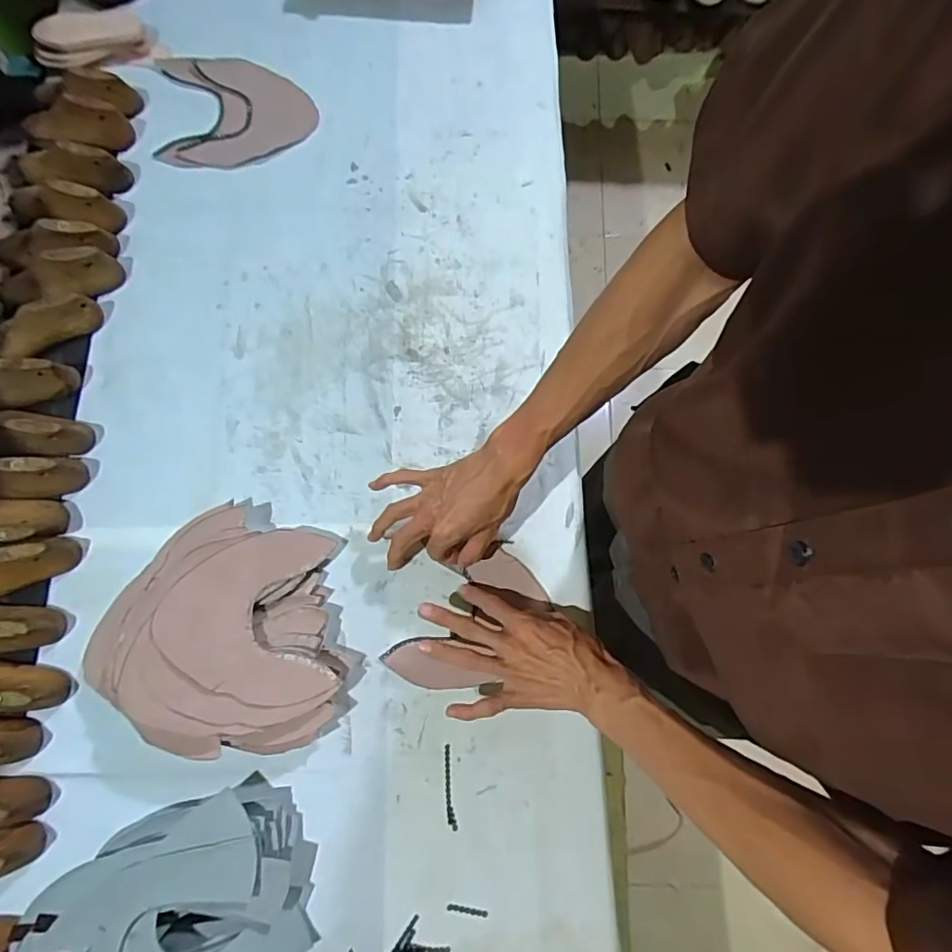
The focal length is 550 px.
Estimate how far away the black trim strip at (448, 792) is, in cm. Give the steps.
Edge pixels: (445, 744), (453, 831)
Physical span: about 8.6 cm
Span in the image = sqrt((453 - 445)^2 + (831 - 744)^2) = 87 px
Depth = focal length * physical span / span in the image = 550 * 8.6 / 87 = 54.4 cm
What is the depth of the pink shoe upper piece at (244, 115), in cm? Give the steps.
Edge pixels: (155, 61), (317, 126)
Physical span: about 23.1 cm
Span in the image = sqrt((317 - 155)^2 + (126 - 61)^2) = 175 px
Depth = focal length * physical span / span in the image = 550 * 23.1 / 175 = 72.6 cm
